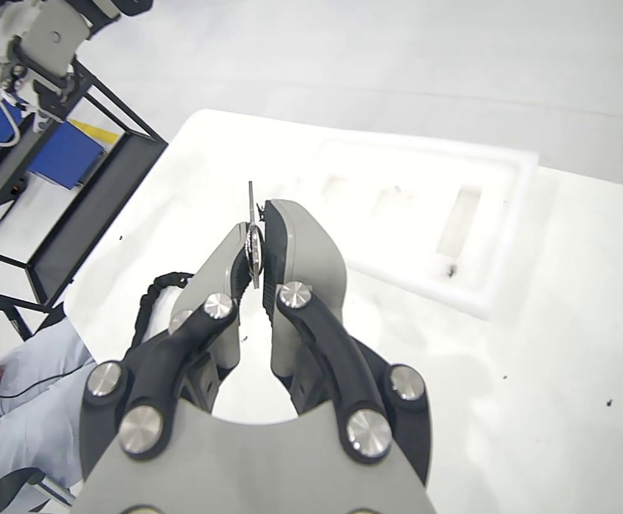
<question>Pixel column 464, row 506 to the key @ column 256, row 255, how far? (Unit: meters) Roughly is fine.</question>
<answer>Approximately 0.37 meters.</answer>
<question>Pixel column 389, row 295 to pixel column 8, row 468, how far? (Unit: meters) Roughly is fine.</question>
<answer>Approximately 0.85 meters.</answer>
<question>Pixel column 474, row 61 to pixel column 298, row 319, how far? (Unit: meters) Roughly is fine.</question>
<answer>Approximately 1.48 meters.</answer>
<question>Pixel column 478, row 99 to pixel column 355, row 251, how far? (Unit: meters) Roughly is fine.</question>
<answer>Approximately 1.05 meters.</answer>
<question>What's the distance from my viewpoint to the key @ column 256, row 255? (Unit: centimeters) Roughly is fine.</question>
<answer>Approximately 11 centimeters.</answer>
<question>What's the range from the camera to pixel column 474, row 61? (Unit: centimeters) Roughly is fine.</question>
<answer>Approximately 116 centimeters.</answer>
